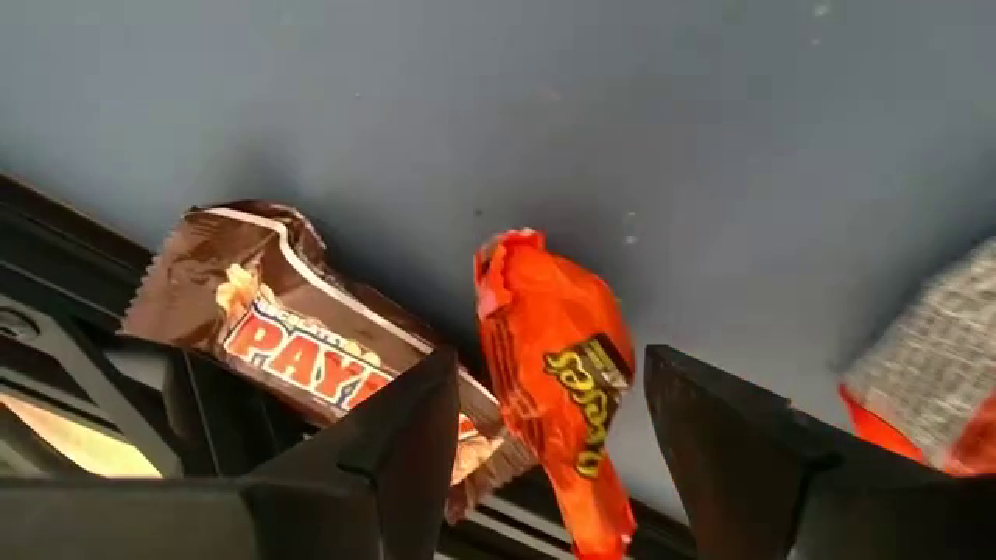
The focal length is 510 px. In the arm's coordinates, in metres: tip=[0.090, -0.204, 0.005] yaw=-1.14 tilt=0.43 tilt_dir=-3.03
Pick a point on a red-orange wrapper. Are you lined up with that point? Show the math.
Red-orange wrapper: pixel (554, 336)
Spot straight below the gripper: (548, 373)
Gap right in the picture ≈ 0.001 m
Gap up in the picture ≈ 0.021 m
Picture right, in the arm's axes = (cos(yaw), sin(yaw)) = (cos(-1.14), sin(-1.14)) = (0.418, -0.909)
Picture up, in the arm's axes = (-sin(yaw), cos(yaw)) = (0.909, 0.418)
Move = gap right × picture right + gap up × picture up = 0.001 × (0.418, -0.909) + 0.021 × (0.909, 0.418) = (0.020, 0.008) m
Target = tip + move = (0.090, -0.204) + (0.020, 0.008) = (0.110, -0.196) m
Length of the move = √(0.020² + 0.008²) = 0.022 m
Lined up (within 0.02 m)? 0.022 ≥ 0.02, so no
